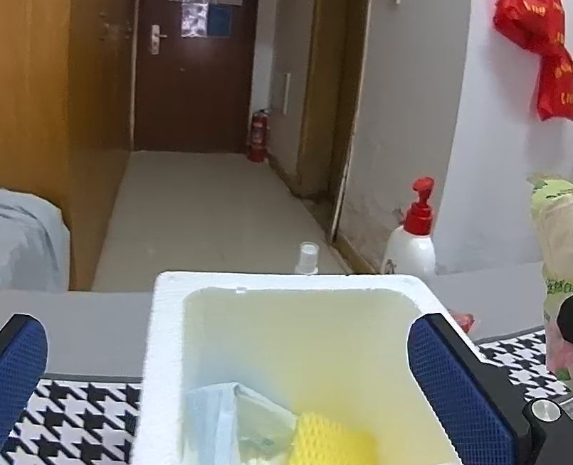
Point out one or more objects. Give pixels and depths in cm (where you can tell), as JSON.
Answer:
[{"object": "yellow foam net", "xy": [327, 449]}, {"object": "cloth", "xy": [216, 434], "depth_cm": 23.7}]

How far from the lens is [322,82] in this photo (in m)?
2.764

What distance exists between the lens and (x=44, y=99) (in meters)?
1.131

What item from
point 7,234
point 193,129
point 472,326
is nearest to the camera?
point 472,326

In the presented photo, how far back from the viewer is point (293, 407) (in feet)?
1.030

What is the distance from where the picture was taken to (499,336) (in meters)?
0.514

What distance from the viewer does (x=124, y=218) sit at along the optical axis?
2434 mm

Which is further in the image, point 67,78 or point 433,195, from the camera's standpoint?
point 433,195

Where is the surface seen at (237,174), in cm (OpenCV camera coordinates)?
(-38.6, -45.7, 342.8)

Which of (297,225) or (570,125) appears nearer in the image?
(570,125)

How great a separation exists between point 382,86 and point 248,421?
73.28 inches

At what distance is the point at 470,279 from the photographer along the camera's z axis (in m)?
0.652

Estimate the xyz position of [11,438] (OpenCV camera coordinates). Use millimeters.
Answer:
(-220, 181, 284)

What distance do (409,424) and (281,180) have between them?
3.213 meters

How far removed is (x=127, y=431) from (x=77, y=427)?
0.044m

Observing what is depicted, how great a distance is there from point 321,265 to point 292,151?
48.66 inches

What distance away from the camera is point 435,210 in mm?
1550

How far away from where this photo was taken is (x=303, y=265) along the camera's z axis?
0.410 m
